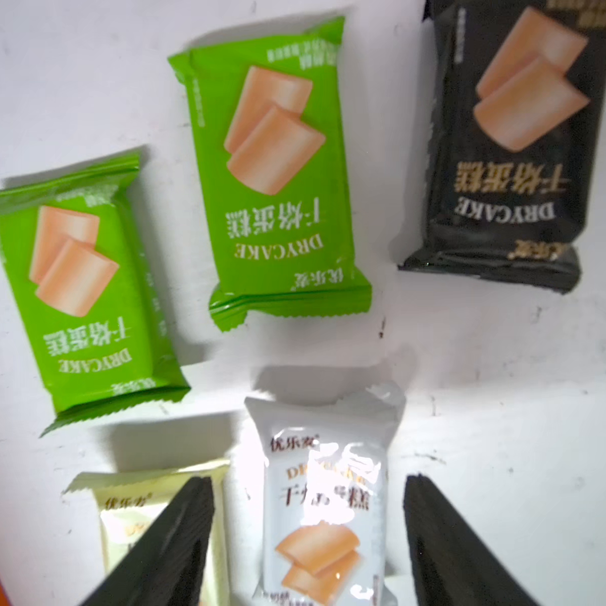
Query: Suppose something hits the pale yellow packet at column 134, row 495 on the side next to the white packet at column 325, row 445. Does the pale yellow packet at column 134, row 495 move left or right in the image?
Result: Left.
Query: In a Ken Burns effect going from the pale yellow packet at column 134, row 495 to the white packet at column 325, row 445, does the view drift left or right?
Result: Right.
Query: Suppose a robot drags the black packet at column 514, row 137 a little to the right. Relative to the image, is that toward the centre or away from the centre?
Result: Away from the centre.
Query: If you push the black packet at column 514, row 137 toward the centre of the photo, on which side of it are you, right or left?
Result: Right.
